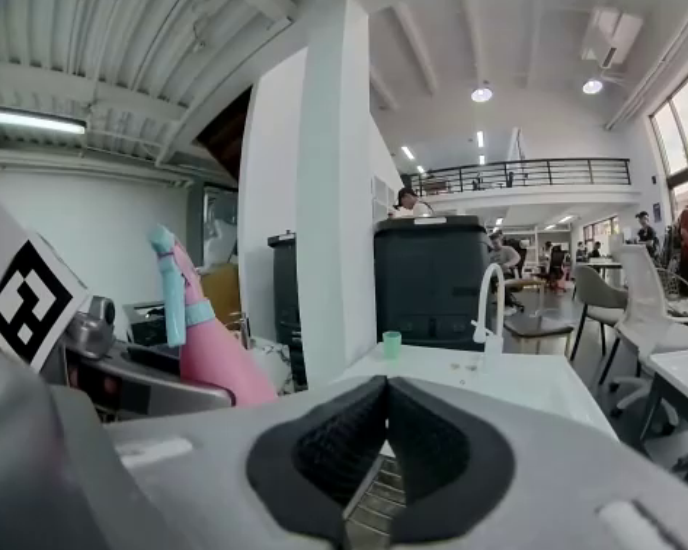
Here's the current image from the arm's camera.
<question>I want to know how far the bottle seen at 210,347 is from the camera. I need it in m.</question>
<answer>0.169</answer>
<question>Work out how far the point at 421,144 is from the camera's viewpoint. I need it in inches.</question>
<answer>223.4</answer>
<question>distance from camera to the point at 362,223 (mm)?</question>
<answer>855</answer>
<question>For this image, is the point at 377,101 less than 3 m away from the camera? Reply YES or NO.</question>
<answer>NO</answer>
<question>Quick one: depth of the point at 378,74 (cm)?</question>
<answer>445.5</answer>
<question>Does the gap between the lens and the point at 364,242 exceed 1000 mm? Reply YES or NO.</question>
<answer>NO</answer>
